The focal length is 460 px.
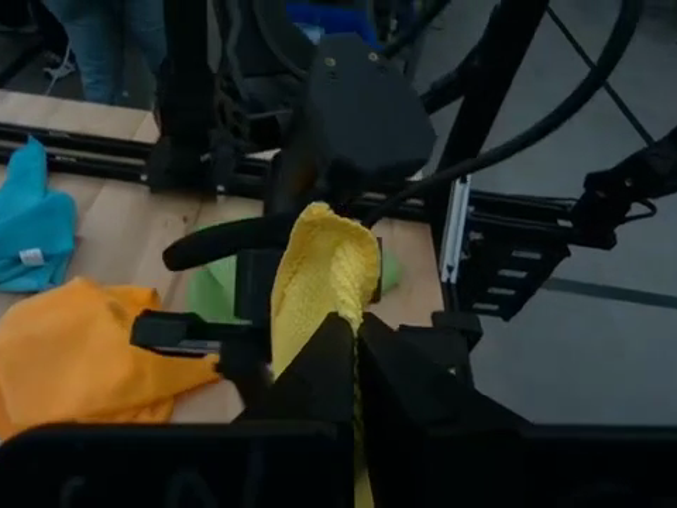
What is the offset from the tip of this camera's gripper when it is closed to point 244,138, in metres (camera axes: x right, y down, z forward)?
(-0.062, -0.091, 0.172)

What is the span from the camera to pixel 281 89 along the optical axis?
0.284 m

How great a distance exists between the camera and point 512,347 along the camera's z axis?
1.603 metres

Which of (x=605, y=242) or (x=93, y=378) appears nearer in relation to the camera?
(x=93, y=378)

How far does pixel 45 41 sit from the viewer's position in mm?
2542

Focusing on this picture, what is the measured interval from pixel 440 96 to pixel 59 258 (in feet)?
1.597

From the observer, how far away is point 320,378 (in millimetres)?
70

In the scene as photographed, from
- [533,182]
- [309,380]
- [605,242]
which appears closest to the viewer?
[309,380]

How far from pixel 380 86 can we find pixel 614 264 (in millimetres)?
2128

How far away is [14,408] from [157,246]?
0.810 feet

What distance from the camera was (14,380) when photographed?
1.246ft

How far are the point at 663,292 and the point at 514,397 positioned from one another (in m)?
0.952

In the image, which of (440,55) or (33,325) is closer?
(33,325)

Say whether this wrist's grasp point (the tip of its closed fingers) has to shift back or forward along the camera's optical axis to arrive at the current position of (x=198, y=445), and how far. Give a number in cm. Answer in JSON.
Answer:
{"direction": "back", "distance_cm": 7.6}

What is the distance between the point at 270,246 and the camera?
25.6 centimetres

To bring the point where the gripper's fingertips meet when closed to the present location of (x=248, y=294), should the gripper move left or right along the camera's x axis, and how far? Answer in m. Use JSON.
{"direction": "left", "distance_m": 0.053}

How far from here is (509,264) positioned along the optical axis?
2.385ft

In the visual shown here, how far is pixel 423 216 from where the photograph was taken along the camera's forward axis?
0.679 m

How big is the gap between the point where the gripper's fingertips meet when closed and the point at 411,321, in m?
0.459

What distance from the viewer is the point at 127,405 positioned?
39.7 cm

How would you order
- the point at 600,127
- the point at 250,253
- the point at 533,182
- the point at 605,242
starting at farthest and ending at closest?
the point at 600,127 → the point at 533,182 → the point at 605,242 → the point at 250,253

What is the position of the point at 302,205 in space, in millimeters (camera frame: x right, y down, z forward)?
(-21, -28, 262)

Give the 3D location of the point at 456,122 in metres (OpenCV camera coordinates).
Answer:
(0.148, -0.167, 0.587)

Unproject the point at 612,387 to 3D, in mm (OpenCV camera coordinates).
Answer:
(911, 445, 1560)

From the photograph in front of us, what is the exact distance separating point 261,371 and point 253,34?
210 millimetres

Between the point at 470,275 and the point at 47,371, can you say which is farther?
the point at 470,275

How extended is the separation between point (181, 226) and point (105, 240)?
0.314 ft
